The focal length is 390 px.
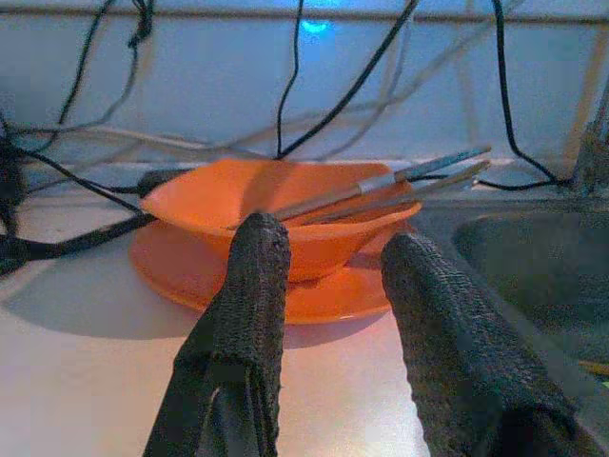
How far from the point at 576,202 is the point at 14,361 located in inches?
22.31

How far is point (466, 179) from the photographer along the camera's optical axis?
250 millimetres

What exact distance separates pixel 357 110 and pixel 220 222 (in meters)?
0.236

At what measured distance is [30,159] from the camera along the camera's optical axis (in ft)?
1.451

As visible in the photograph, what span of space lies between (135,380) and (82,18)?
39.3cm

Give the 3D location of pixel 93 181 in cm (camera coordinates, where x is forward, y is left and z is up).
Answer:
(46.0, 25.6, 6.1)

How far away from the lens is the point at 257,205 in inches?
13.96

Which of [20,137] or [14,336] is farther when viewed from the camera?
[20,137]

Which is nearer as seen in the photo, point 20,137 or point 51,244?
point 51,244

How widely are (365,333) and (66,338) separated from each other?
178 mm

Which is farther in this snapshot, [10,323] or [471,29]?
[471,29]

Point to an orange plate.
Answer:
(191,276)

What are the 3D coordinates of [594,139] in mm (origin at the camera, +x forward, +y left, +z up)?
(463, -345, 112)

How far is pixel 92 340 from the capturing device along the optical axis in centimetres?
22.4

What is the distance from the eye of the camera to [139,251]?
0.294 m

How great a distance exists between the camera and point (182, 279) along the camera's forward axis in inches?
10.24

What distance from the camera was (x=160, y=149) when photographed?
0.462 m

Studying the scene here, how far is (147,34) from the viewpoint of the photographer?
1.175 feet
